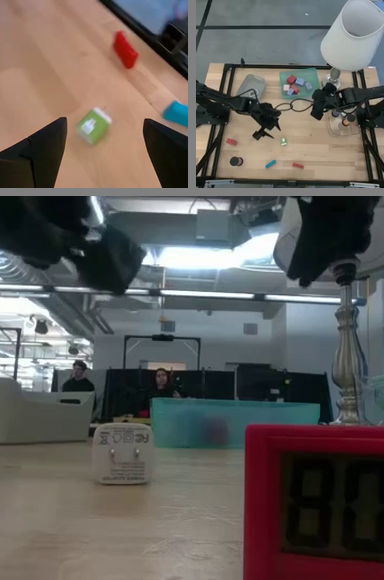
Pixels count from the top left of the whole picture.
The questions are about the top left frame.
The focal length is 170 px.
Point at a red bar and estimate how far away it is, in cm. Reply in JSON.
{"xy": [125, 49], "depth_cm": 29.2}
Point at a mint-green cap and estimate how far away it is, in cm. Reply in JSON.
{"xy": [93, 125], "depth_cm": 21.5}
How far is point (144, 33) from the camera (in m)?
0.349
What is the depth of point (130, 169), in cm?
22.1
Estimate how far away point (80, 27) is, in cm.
35.0
